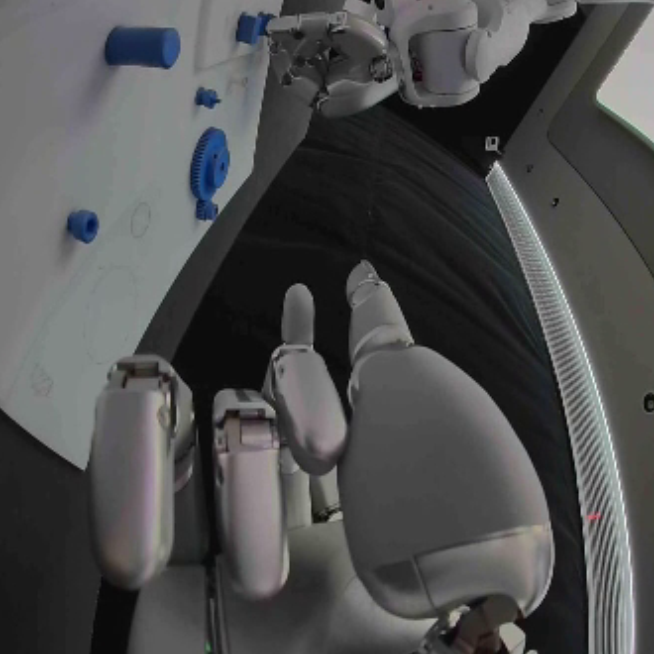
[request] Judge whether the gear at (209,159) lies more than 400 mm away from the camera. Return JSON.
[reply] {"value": false}
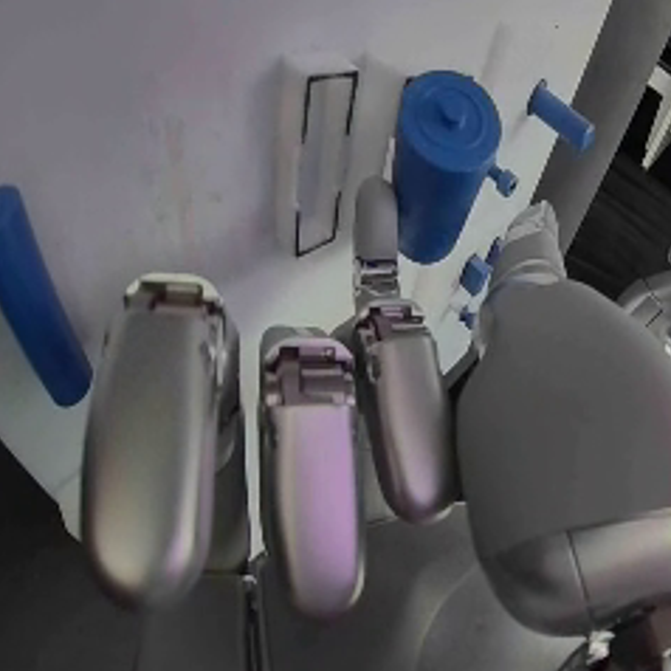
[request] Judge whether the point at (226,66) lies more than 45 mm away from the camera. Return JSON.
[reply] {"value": true}
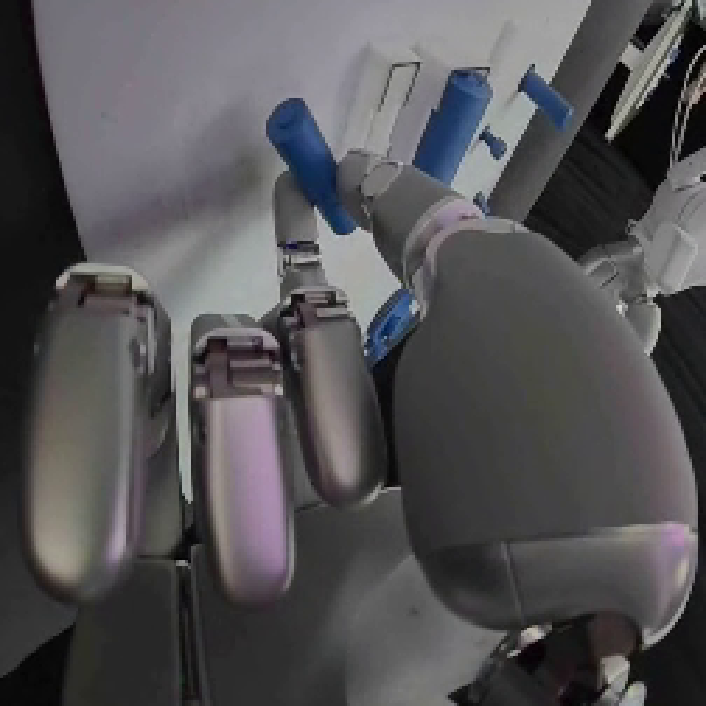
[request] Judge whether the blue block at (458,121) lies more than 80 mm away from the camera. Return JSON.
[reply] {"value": true}
